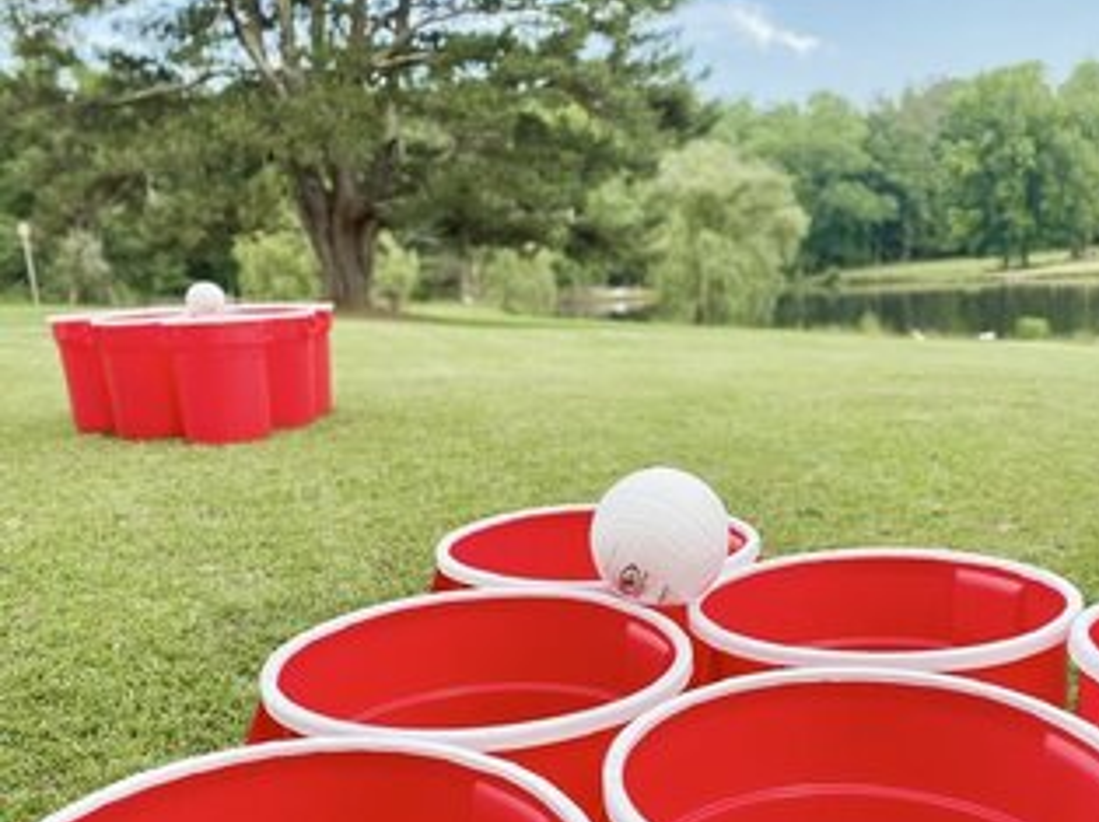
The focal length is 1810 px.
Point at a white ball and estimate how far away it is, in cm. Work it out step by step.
Location: (659, 536)
Endpoints: (596, 557), (726, 512)
Apparent size = sqrt((726 - 596)**2 + (557 - 512)**2) = 138 px
Actual size ~ 20.2 cm
Distance = focal length * actual size / apparent size = 1810 * 20.2 / 138 = 264.9 cm
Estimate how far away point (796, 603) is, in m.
2.914
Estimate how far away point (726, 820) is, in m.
2.348
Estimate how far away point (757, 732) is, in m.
2.308
